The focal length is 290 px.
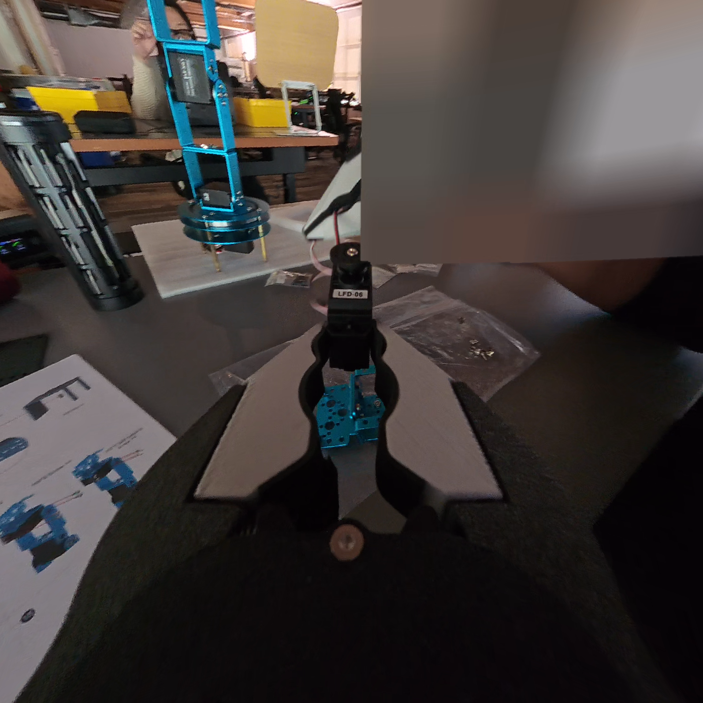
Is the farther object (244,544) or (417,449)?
(417,449)

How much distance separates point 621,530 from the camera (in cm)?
18.9

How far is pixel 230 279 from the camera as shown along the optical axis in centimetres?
40.7

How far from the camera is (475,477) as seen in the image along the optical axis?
6.7 centimetres

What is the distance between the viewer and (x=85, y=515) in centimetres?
18.1

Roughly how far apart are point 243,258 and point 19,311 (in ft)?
0.856

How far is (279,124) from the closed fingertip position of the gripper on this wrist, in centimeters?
170.3

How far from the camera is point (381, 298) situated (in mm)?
397

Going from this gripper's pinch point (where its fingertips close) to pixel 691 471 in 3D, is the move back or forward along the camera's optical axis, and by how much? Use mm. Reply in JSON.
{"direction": "forward", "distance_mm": 60}

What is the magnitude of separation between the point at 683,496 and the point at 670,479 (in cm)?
1.5

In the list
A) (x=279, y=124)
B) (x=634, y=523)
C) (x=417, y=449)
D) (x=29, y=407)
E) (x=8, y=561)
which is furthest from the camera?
(x=279, y=124)

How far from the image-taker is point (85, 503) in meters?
0.186

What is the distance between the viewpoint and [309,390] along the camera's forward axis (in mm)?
97

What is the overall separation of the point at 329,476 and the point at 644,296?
41.1 centimetres

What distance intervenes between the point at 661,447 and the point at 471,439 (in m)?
0.283

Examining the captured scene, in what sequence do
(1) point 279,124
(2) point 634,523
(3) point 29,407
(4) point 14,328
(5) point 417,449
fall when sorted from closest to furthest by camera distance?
1. (5) point 417,449
2. (2) point 634,523
3. (3) point 29,407
4. (4) point 14,328
5. (1) point 279,124

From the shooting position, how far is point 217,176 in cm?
114.9

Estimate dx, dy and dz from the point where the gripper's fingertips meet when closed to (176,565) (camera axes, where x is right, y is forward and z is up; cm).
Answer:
(-3.1, -10.1, -5.2)

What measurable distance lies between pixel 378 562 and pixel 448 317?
0.348m

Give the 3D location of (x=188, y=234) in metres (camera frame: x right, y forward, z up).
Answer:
(-0.219, 0.396, 0.157)

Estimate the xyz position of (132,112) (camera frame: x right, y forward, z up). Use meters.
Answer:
(-0.997, 1.342, 1.089)

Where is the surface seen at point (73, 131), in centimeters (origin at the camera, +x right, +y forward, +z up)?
(-92.9, 98.5, 73.4)

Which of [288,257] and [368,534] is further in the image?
[288,257]

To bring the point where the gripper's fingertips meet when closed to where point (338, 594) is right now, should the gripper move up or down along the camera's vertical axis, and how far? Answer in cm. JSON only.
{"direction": "down", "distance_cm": 5.2}

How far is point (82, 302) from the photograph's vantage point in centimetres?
35.4

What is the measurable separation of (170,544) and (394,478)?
0.155 feet

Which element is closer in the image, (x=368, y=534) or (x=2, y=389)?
(x=368, y=534)
